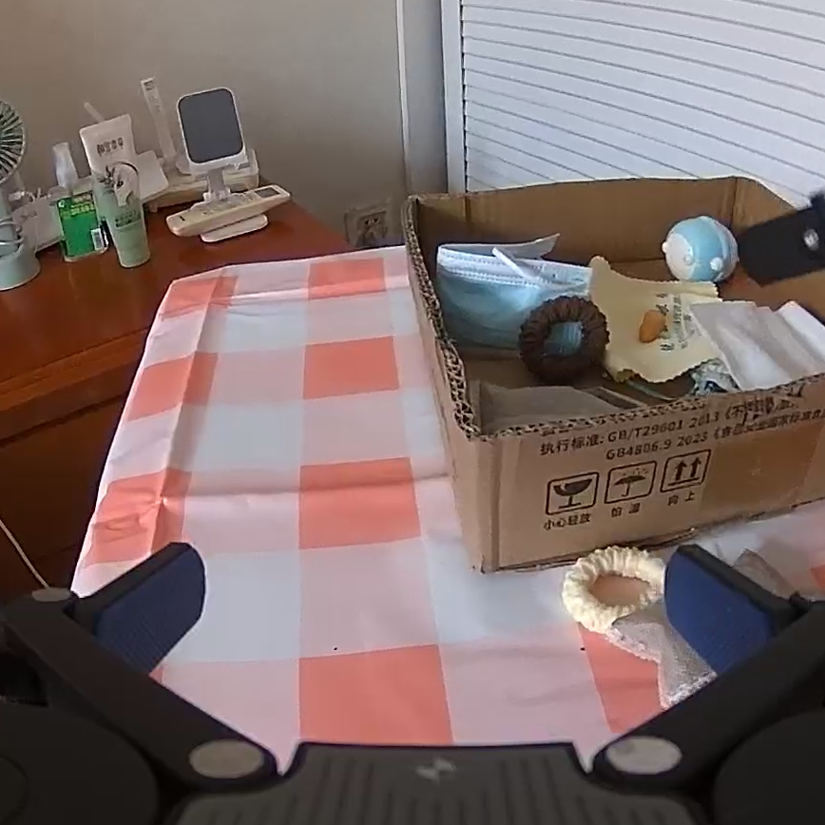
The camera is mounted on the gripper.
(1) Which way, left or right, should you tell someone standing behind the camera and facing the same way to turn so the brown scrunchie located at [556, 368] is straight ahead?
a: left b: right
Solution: b
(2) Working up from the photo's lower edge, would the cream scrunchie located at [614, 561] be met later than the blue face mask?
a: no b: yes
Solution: a
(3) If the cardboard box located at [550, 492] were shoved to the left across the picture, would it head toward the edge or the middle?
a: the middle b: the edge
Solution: a
